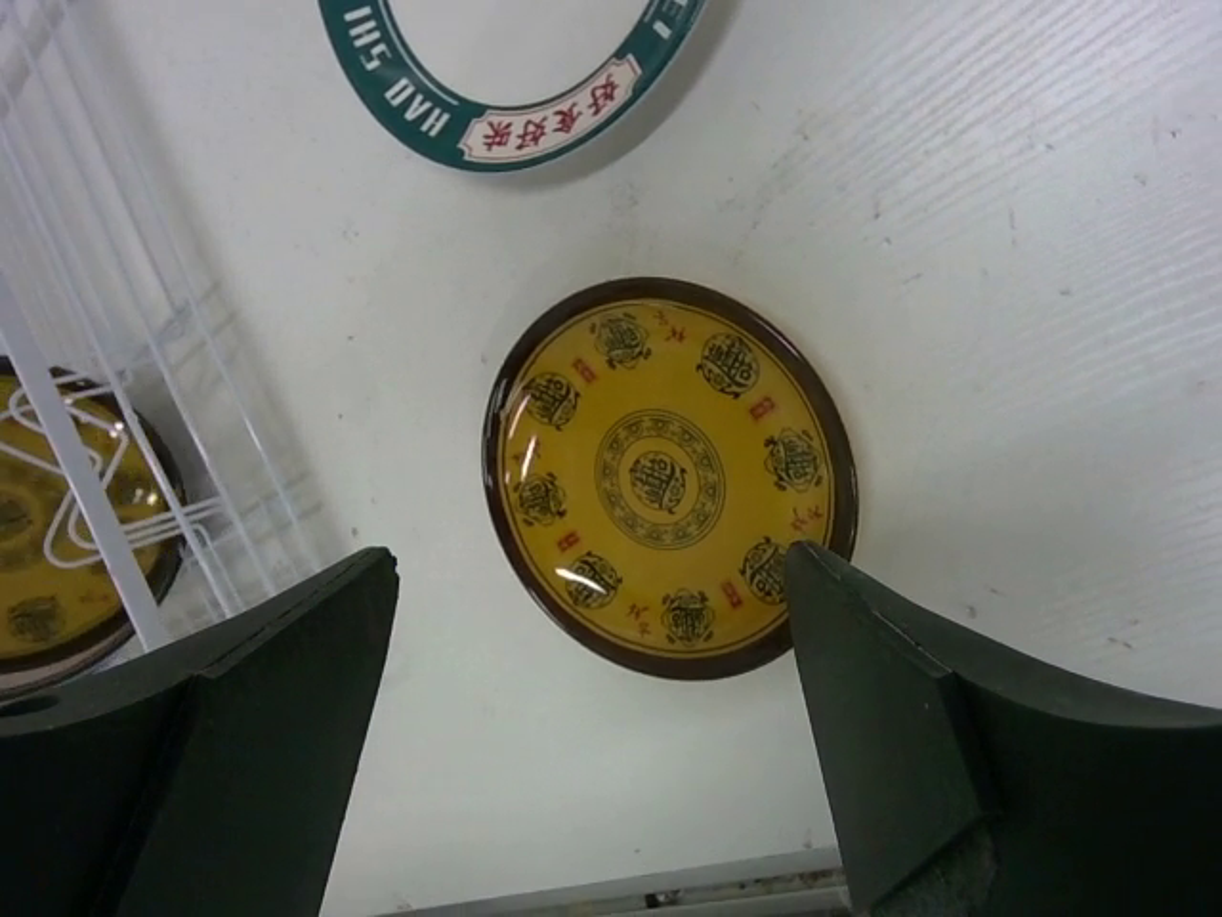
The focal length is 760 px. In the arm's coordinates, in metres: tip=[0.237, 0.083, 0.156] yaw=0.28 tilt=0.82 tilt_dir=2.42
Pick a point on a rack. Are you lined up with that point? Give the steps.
Rack: at (117, 316)
Where the gripper would land if it went straight down: (788, 452)
Offset right in the picture ~ -0.408 m
Offset up in the picture ~ 0.049 m
Picture right, in the arm's axes = (cos(yaw), sin(yaw)) = (cos(0.28), sin(0.28)) = (0.961, 0.276)
Picture up, in the arm's axes = (-sin(yaw), cos(yaw)) = (-0.276, 0.961)
Move = offset right * picture right + offset up * picture up = -0.408 * (0.961, 0.276) + 0.049 * (-0.276, 0.961) = (-0.406, -0.066) m
New position = tip + move = (0.237, 0.083) + (-0.406, -0.066) = (-0.169, 0.017) m
Distance to move = sqrt((-0.406)**2 + (-0.066)**2) = 0.411 m
Lined up (within 0.02 m)? 0.411 >= 0.02, so no
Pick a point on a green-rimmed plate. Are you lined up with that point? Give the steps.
Green-rimmed plate: at (566, 65)
Where the gripper would land if it went straight down: (788, 452)
Offset right in the picture ~ -0.087 m
Offset up in the picture ~ 0.135 m
Picture right, in the arm's axes = (cos(yaw), sin(yaw)) = (cos(0.28), sin(0.28)) = (0.961, 0.276)
Picture up, in the arm's axes = (-sin(yaw), cos(yaw)) = (-0.276, 0.961)
Move = offset right * picture right + offset up * picture up = -0.087 * (0.961, 0.276) + 0.135 * (-0.276, 0.961) = (-0.121, 0.106) m
New position = tip + move = (0.237, 0.083) + (-0.121, 0.106) = (0.116, 0.189) m
Distance to move = sqrt((-0.121)**2 + 0.106**2) = 0.161 m
Lined up (within 0.02 m)? 0.161 >= 0.02, so no
